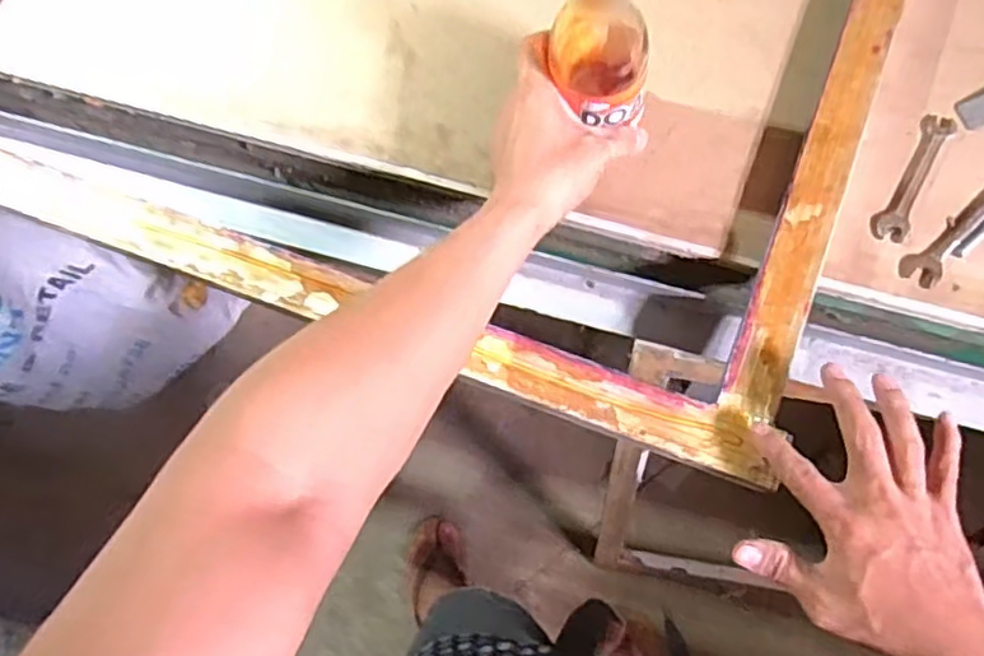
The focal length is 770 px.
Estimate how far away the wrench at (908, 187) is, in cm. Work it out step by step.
Opposite edges: (943, 115), (881, 241)
Physical size parallel to the image plane ≈ 10.5 cm
Size in pixels = sqrt((943 - 881)^2 + (241 - 115)^2) = 140 px
Distance from the camera = focal length * physical size / size in pixels = 770 * 10.5 / 140 = 57.8 cm
